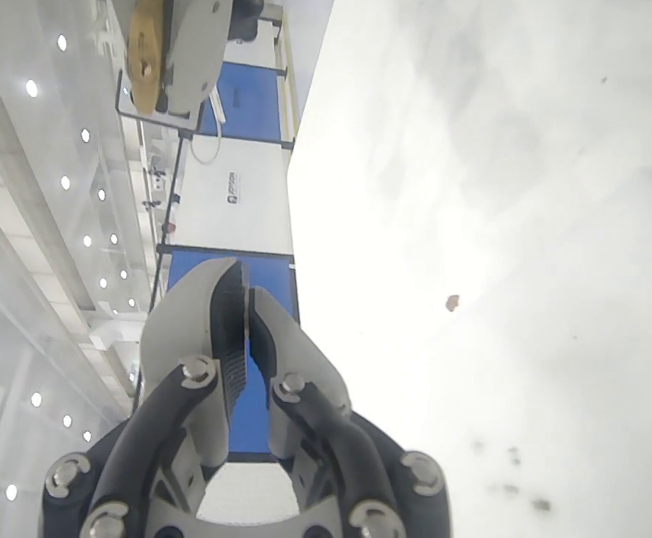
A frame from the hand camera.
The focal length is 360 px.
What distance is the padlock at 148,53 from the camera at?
~13.2 centimetres

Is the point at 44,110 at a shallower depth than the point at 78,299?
Yes

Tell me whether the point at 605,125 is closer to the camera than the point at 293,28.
Yes

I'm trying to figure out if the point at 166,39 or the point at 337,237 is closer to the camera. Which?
The point at 166,39

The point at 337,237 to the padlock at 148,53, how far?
~37.6 centimetres

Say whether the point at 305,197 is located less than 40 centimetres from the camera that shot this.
No

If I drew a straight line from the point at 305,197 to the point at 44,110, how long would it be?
~527.0 centimetres

